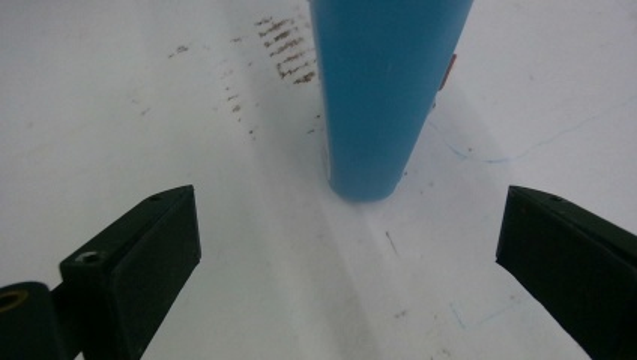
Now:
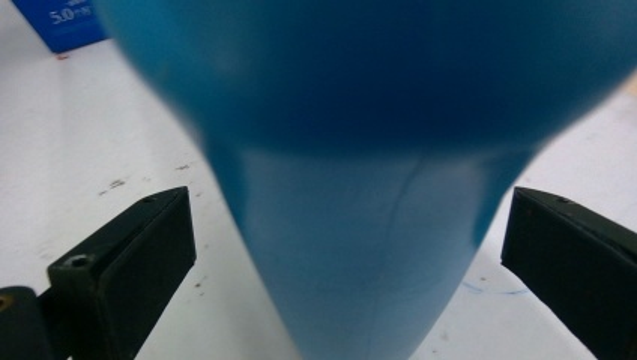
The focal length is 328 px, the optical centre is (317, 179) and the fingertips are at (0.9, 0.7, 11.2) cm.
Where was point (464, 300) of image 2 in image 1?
[451, 162]
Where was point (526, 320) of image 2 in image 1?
[495, 181]
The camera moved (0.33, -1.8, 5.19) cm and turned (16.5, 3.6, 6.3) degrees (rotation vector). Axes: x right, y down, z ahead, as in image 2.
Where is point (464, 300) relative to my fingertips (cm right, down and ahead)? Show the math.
Match in image 1: (451, 162)
Lens distortion: small
With the camera's turn undone = (451, 162) rotated by (-16.5, -3.6, -6.3) degrees = (432, 243)
Disparity in y = 243 - 300 = -57 px
Pixels from centre = 243 - 179 = 64 px
Depth = (focal length · move down - pixels from centre · move ahead) / disparity = (328 · (-1.8) - 64 · 5.19) / (-57) = (-590.4 - 332.16) / (-57) = -922.56 / (-57) = 16.2 cm
Right of the camera = (x - centre x) · depth / focal length = (464 - 317) · 16.2 / 328 = 7.3 cm
Down from the camera = (y - centre y) · depth / focal length = (300 - 179) · 16.2 / 328 = 6.0 cm
From the fingertips = (right, down, depth) - fingertips = (7.3, 6.0, 16.2) - (0.9, 0.7, 11.2) = (6.4, 5.3, 5.0) cm
Between the fingers? no
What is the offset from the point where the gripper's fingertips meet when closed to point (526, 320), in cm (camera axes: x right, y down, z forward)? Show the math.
Match in image 1: (495, 181)
Lens distortion: small
With the camera's turn undone = (495, 181) rotated by (-16.5, -3.6, -6.3) degrees = (479, 257)
Disparity in y = 257 - 320 = -63 px
Pixels from centre = 257 - 179 = 78 px
Depth = (focal length · move down - pixels from centre · move ahead) / disparity = (328 · (-1.8) - 78 · 5.19) / (-63) = (-590.4 - 404.82) / (-63) = -995.22 / (-63) = 15.8 cm
Right of the camera ≈ 10.2 cm
Down from the camera ≈ 6.9 cm
From the fingertips = (right, down, depth) - fingertips = (10.2, 6.9, 15.8) - (0.9, 0.7, 11.2) = (9.3, 6.2, 4.6) cm
Between the fingers? no
